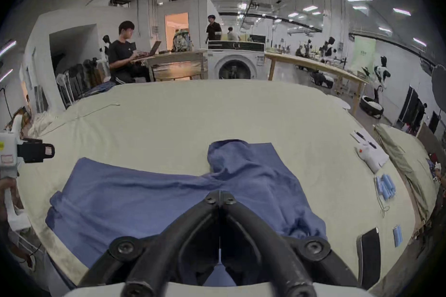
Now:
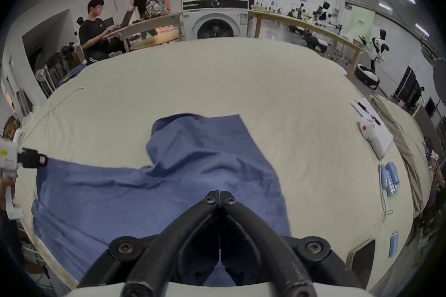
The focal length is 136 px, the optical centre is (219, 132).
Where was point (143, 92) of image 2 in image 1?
[189, 120]
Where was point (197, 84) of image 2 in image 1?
[234, 119]
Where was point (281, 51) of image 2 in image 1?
[294, 93]
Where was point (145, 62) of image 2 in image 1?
[182, 94]
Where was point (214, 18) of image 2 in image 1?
[234, 58]
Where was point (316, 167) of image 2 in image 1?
[324, 178]
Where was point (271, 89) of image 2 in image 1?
[289, 125]
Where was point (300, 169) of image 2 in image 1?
[314, 179]
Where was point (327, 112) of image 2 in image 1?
[331, 141]
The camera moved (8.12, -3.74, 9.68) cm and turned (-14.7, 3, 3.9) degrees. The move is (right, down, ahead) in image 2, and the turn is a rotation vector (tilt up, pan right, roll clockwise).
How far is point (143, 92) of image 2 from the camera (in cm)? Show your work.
Match in image 1: (189, 120)
Lens distortion: too large to triangulate
Depth ≈ 34.1 cm
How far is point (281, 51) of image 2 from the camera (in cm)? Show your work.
Match in image 1: (294, 93)
Lens distortion: too large to triangulate
Depth ≈ 56.3 cm
